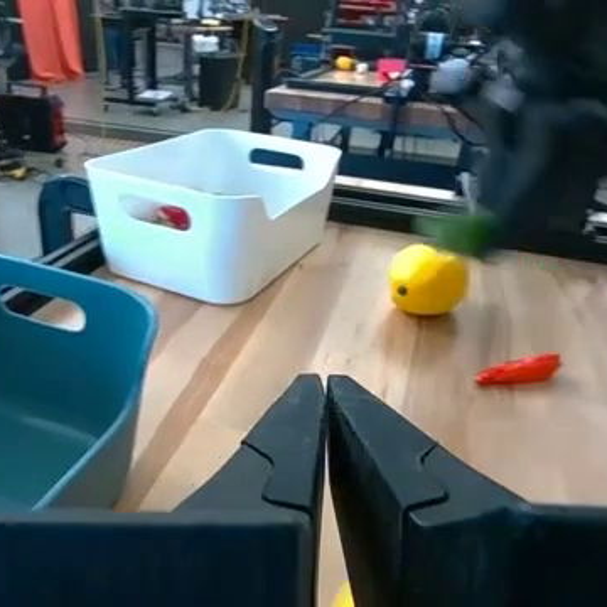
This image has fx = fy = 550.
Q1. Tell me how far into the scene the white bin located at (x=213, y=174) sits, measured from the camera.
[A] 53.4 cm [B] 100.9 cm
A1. A

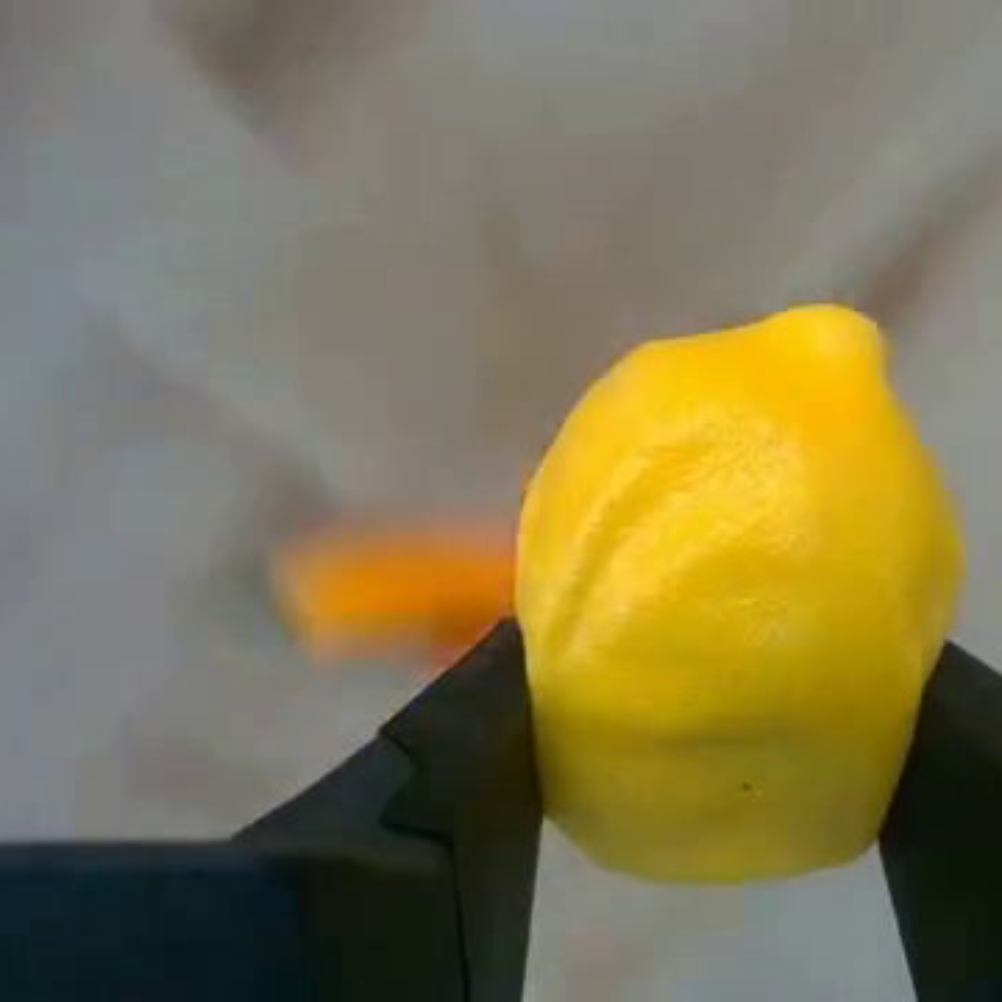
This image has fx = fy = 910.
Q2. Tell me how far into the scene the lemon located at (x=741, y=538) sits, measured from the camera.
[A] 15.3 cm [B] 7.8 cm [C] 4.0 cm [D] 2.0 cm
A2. B

